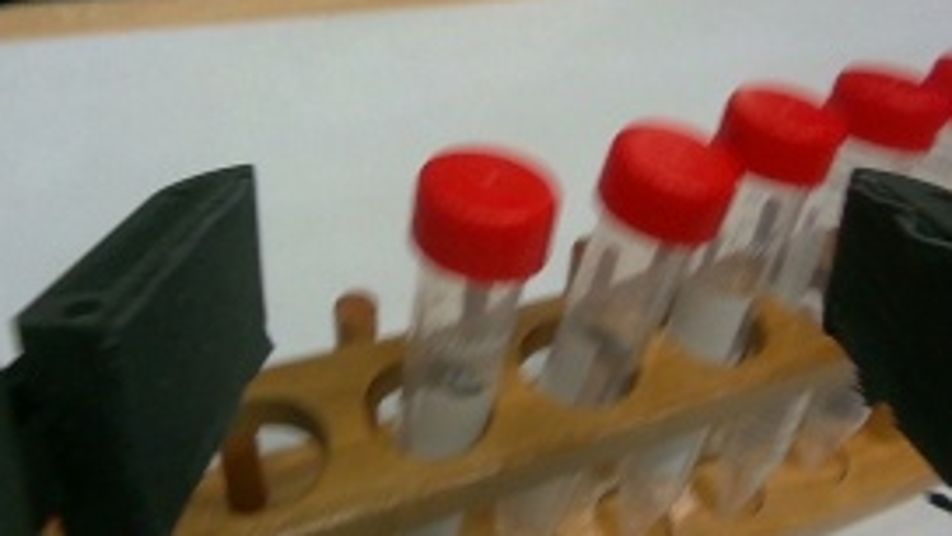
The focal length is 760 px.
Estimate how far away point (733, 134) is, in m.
0.131
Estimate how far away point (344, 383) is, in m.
0.135
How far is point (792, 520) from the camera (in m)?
0.200
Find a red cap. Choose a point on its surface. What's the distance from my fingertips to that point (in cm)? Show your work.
Where the fingertips would meet: at (541, 237), depth ≈ 11.4 cm
Red cap: at (484, 194), depth ≈ 10.3 cm
Ahead = object depth − fingertip depth = 10.3 − 11.4 = -1.1 cm
Right of the fingertips ≈ -0.9 cm
Down from the fingertips ≈ -0.6 cm
Straight-line distance = √(ahead² + right² + down²) = √((-1.1)² + (-0.9)² + (-0.6)²) = 1.5 cm
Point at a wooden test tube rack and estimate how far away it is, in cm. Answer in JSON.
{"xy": [344, 492], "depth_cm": 11.9}
